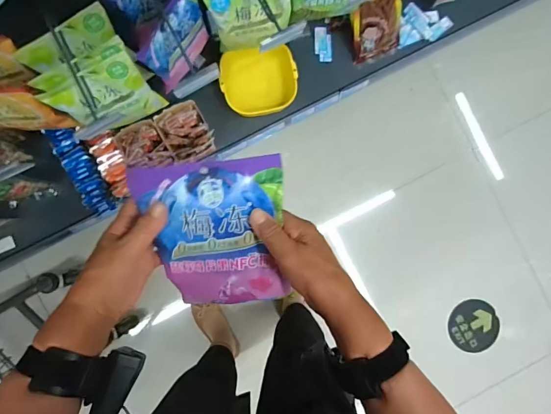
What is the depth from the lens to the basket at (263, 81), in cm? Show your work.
Edge pixels: (218, 81), (298, 81)
Physical size across the view ≈ 23.7 cm
Apparent size = 298 - 218 = 80 px
Focal length ≈ 360 px
Distance from the camera = focal length · physical size / apparent size = 360 · 23.7 / 80 = 106.7 cm
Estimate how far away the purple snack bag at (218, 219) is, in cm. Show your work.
Edge pixels: (128, 190), (283, 190)
Physical size across the view ≈ 17.6 cm
Apparent size = 283 - 128 = 155 px
Distance from the camera = focal length · physical size / apparent size = 360 · 17.6 / 155 = 40.9 cm
